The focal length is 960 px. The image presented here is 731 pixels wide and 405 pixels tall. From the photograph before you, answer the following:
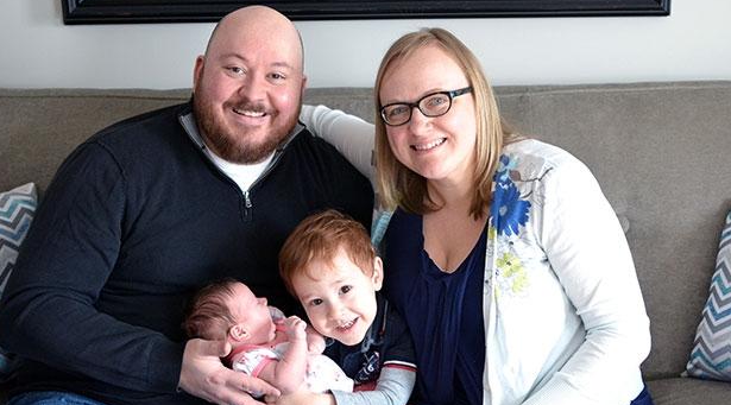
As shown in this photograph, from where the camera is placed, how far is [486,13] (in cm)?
256

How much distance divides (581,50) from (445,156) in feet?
3.12

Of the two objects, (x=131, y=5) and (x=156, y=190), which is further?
(x=131, y=5)

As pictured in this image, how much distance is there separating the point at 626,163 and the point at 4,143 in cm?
152

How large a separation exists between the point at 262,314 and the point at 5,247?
65 centimetres

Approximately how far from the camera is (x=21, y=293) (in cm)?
188

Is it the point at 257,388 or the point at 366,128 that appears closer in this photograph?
the point at 257,388

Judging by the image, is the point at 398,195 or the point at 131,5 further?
the point at 131,5

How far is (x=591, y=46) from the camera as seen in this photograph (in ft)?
8.61

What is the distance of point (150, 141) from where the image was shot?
2067 mm

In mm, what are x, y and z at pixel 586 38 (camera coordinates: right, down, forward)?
(604, -448, 2622)

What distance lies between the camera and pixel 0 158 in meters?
2.36

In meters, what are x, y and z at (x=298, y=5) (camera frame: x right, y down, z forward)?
(-0.18, -0.53, 2.55)

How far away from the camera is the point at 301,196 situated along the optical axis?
2.17 m

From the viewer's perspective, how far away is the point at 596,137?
90.6 inches

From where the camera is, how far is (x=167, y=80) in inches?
105

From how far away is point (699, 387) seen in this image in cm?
212

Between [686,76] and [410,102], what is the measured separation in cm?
114

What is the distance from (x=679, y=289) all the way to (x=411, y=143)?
787mm

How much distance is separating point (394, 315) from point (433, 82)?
508 millimetres

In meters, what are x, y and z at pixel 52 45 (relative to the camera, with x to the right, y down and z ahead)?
(-0.86, -0.43, 2.64)
